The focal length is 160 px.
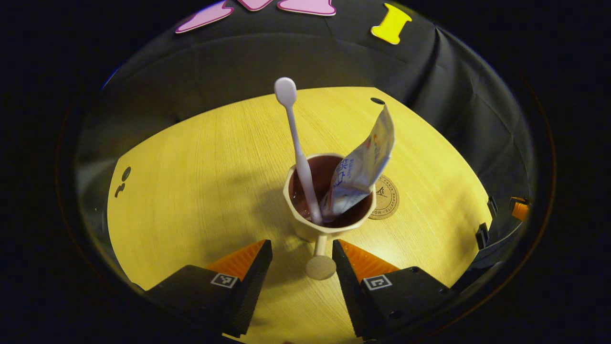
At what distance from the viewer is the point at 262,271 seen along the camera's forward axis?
0.096m

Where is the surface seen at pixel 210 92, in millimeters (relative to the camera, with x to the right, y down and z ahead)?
(-230, -230, 264)

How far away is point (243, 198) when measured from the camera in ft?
0.674

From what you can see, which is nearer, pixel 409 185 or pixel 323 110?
pixel 409 185

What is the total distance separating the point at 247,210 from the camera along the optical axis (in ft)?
0.642

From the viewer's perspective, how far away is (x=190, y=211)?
0.182 metres

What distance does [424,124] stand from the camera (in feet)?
1.273

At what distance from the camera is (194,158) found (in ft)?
0.777

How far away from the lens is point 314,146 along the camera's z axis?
27.2cm

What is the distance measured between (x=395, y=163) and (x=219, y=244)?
1.113 ft

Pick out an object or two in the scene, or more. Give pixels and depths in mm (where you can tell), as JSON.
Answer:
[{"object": "beige cup", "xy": [330, 224]}, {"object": "crumpled toothpaste tube", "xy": [363, 167]}, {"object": "round brown coaster", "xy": [385, 198], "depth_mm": 218}, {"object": "white toothbrush", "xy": [296, 143]}]

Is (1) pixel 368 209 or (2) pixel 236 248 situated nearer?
(1) pixel 368 209

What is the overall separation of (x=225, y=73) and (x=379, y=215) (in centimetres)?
44.2

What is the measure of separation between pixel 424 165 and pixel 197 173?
1.525 ft

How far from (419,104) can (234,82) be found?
33.66 inches

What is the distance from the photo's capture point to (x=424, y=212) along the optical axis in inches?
8.11

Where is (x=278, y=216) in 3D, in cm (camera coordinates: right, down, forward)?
(-3.6, 6.1, 19.6)

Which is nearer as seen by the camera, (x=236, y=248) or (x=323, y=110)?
(x=236, y=248)
